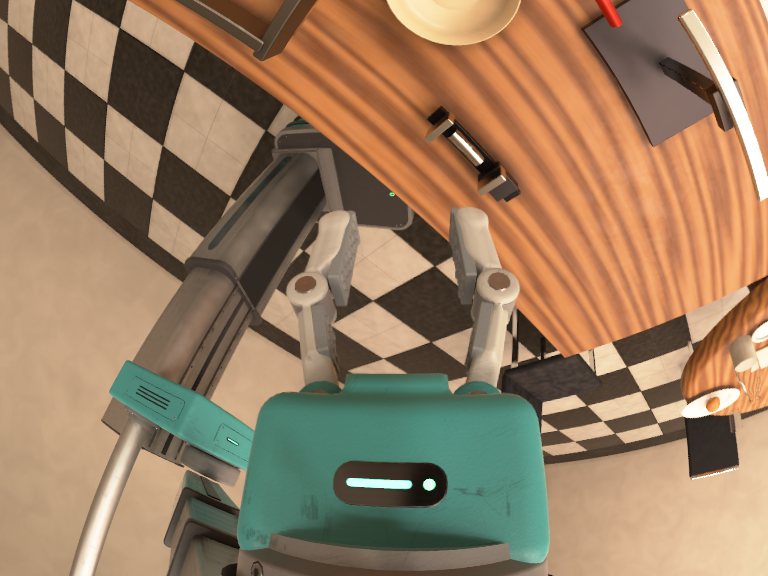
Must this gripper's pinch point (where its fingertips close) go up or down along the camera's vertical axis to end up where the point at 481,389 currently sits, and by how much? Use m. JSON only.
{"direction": "down", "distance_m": 0.040}

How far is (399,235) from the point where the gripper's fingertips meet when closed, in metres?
1.730

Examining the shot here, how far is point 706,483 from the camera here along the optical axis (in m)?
2.446

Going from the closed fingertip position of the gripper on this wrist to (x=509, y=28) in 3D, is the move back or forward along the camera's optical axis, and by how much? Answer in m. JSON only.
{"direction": "forward", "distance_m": 0.255}

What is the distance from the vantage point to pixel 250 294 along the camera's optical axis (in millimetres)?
958

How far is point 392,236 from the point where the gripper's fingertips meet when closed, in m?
1.746

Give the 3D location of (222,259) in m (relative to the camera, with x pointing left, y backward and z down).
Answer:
(0.451, -0.857, -0.080)

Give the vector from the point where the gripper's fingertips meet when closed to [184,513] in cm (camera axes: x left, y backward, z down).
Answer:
(23.4, -15.2, 27.3)

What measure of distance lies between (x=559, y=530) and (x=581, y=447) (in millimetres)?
1580

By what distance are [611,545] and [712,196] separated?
540.6cm

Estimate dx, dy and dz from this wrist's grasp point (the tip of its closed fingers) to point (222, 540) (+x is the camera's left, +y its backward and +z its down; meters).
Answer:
(0.148, -0.091, 0.238)

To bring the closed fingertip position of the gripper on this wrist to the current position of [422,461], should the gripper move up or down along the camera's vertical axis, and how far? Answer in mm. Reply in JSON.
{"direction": "down", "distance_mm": 46}

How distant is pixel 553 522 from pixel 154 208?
6.653 m

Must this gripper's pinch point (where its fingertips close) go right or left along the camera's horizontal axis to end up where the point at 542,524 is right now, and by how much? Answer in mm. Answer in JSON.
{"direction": "right", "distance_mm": 20}

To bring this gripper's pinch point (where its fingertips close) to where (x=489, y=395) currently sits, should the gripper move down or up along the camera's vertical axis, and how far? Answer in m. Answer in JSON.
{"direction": "down", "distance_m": 0.038}

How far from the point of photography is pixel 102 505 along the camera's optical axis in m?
0.375

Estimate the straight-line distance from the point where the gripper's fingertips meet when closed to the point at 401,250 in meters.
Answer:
1.803

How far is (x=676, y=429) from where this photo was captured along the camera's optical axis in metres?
2.928

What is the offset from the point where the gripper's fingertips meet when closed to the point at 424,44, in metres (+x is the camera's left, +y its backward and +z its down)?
(-0.057, -0.312, -0.370)

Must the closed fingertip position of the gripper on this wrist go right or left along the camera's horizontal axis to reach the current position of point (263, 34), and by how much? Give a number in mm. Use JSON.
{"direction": "left", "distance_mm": 87}
